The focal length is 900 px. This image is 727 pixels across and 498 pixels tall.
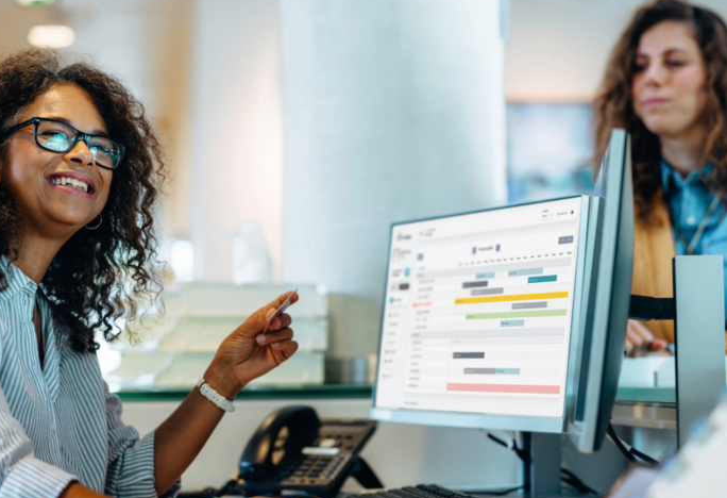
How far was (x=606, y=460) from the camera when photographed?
65.9 inches

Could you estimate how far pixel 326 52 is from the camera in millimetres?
1935

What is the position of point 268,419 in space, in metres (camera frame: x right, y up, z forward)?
(-0.17, -0.31, 1.64)

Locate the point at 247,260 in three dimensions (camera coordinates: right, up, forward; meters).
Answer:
(-0.32, -0.03, 2.50)

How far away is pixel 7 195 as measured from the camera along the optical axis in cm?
129

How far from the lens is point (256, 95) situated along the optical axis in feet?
15.4

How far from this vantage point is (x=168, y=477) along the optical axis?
145 cm

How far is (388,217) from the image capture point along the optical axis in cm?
188

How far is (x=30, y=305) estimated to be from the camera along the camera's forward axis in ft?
4.13

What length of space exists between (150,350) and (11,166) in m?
0.62

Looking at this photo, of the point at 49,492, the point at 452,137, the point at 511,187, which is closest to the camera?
the point at 49,492

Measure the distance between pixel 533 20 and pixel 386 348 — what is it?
3.58 meters

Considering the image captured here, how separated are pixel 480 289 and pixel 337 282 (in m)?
0.51

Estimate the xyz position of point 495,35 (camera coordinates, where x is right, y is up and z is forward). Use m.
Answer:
(0.30, 0.49, 2.02)

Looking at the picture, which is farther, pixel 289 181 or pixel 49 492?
pixel 289 181

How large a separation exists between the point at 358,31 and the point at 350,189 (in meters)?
0.35

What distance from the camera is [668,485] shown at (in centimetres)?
51

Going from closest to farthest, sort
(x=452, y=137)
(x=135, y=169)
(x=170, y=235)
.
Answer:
(x=135, y=169)
(x=452, y=137)
(x=170, y=235)

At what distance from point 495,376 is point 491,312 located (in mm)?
100

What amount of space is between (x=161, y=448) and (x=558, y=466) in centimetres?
66

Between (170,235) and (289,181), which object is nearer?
(289,181)

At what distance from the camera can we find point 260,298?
1.85 metres

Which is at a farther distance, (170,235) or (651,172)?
(170,235)
